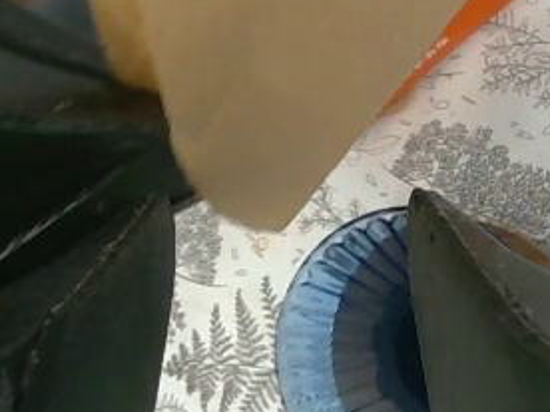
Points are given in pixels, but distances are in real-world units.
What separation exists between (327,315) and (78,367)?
197 millimetres

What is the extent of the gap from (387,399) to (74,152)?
7.36 inches

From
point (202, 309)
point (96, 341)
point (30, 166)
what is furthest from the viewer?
point (202, 309)

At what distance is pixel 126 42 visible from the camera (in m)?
0.141

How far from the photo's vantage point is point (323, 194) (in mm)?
452

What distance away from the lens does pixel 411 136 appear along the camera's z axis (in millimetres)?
431

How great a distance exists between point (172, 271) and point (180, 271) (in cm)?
34.1

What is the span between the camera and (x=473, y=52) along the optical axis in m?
0.419

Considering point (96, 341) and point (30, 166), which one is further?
point (30, 166)

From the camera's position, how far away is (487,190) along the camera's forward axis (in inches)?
15.98

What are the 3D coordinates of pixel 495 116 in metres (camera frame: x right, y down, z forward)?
(0.117, -0.048, 0.409)

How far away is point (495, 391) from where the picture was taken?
0.295 feet

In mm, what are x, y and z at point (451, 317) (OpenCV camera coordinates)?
(25, 16, 113)

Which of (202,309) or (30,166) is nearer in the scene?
(30,166)

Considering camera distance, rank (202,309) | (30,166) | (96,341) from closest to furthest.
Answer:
(96,341) → (30,166) → (202,309)

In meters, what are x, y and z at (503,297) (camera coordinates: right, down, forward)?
(0.027, 0.011, 0.093)

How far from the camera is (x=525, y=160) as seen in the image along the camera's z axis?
398mm

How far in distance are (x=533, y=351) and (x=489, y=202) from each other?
13.36 inches

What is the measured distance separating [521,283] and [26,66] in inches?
3.52

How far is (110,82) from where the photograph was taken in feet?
0.492

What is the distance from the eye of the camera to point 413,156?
1.405ft

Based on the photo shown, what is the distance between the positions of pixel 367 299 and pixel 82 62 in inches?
6.76
